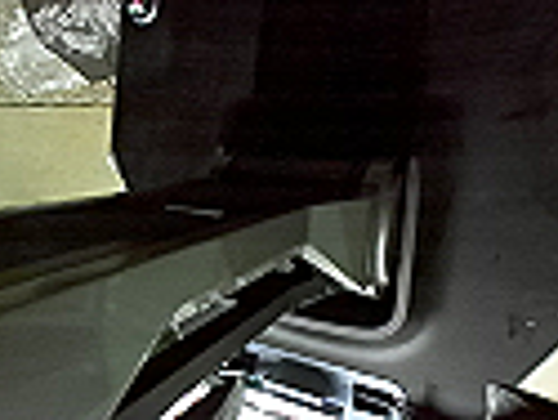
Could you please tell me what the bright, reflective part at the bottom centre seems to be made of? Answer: It seems to be made of shiny metal or plastic with a metallic finish.
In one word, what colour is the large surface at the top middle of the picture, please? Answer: Black
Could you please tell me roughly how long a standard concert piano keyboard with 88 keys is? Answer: A standard 88-key piano keyboard is roughly 1.2 metres long.
By how much does the camera's distance to the spot at pixel x=51, y=145 exceed its distance to the point located at x=78, y=33 (cm)? Roughly is fine. Answer: 28 centimetres
Find how much deeper the spot at pixel x=162, y=136 is than the spot at pixel x=520, y=64 in this image. In cm, please. Roughly is fine. Answer: 20 centimetres
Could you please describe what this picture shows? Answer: It is a dim, blurry close-up of dark surfaces with a rounded rectangular rim, a long pale angled piece coming in from the left, and a shiny part at the bottom.
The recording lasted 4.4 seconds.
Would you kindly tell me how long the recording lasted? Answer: 4.4 seconds
How far back from the lens is the spot at pixel x=493, y=390 (cm)? Roughly is fine. Answer: 10 centimetres
